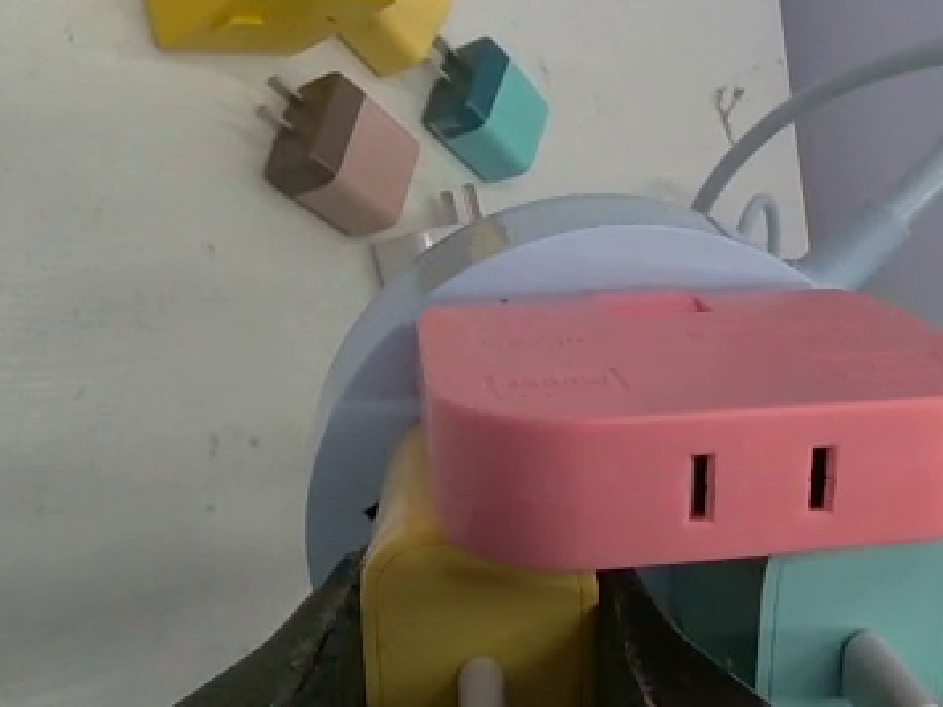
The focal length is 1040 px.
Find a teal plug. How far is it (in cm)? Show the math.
Pixel: (486, 109)
Opposite edges: (444, 67), (534, 157)
Size in pixels = √((534 − 444)² + (157 − 67)²) = 127 px
Real size ≈ 5.1 cm
Depth = focal length × real size ÷ size in pixels = 1040 × 5.1 ÷ 127 = 41.8 cm
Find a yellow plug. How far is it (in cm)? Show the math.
Pixel: (443, 607)
Opposite edges: (364, 634), (592, 634)
Size in pixels = 592 − 364 = 228 px
Real size ≈ 2.6 cm
Depth = focal length × real size ÷ size in pixels = 1040 × 2.6 ÷ 228 = 11.9 cm
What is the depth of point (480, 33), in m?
0.46
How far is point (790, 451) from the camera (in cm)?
10.2
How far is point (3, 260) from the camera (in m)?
0.29
